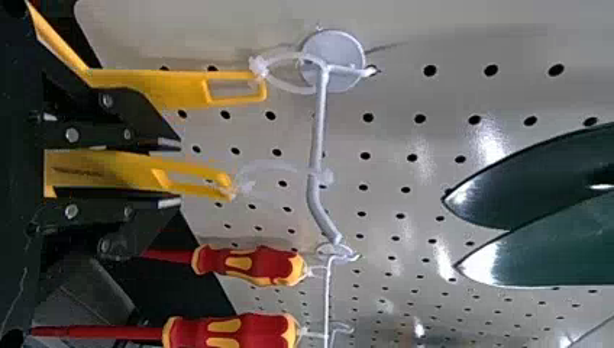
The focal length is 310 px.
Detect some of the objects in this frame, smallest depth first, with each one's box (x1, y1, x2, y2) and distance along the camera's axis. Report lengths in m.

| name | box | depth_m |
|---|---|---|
| white zip tie | [249, 52, 378, 96] | 0.152 |
| white metal hook | [249, 30, 378, 245] | 0.159 |
| yellow black tool | [28, 3, 266, 110] | 0.165 |
| red yellow screwdriver | [142, 245, 306, 287] | 0.260 |

